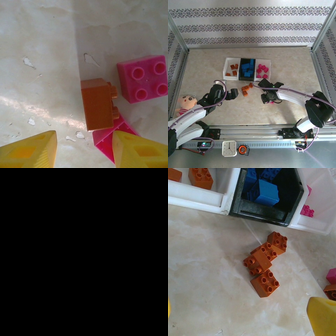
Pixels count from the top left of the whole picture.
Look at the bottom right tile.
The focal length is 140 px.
on the wrist cam picture how far up or down is the blue brick at column 267, row 192 from where the fingers aim
I need it in centimeters. Round it. -> That's 6 centimetres up, gripper frame.
The blue brick at column 267, row 192 is how far from the camera in centimeters? Round it. -> The depth is 23 centimetres.
The blue brick at column 267, row 192: left or right of the hand? -> From what I can see, right.
